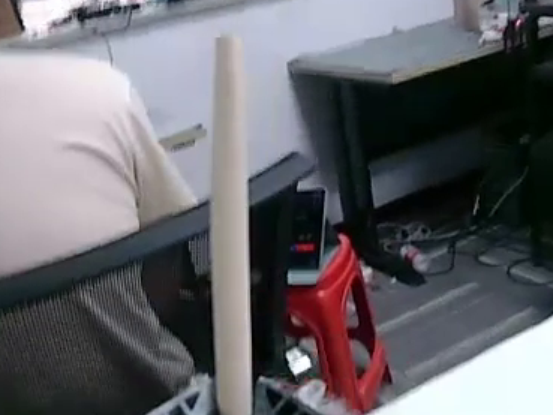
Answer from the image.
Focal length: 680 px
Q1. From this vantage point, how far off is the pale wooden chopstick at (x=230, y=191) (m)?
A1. ~0.1 m

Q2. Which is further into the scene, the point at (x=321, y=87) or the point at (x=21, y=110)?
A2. the point at (x=321, y=87)

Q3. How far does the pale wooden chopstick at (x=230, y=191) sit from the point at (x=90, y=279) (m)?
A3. ~0.4 m

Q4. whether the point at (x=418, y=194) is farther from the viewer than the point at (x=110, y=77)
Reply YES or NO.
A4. YES

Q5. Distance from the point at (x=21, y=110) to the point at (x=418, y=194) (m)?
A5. ~1.6 m

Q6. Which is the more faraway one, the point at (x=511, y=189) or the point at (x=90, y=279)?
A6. the point at (x=511, y=189)

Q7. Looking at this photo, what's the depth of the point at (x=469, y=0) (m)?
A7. ~1.9 m

